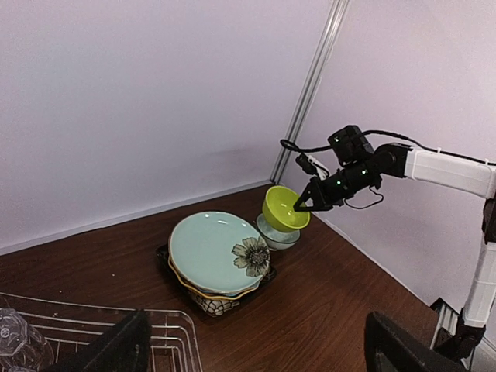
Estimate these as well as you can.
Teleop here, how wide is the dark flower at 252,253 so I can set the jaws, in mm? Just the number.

72

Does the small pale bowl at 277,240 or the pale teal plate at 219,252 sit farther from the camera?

small pale bowl

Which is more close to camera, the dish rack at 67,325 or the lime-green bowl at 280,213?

dish rack

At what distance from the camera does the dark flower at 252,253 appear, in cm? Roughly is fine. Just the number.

52

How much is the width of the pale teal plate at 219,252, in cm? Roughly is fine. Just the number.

19

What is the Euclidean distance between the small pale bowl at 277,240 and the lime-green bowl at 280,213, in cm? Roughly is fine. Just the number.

6

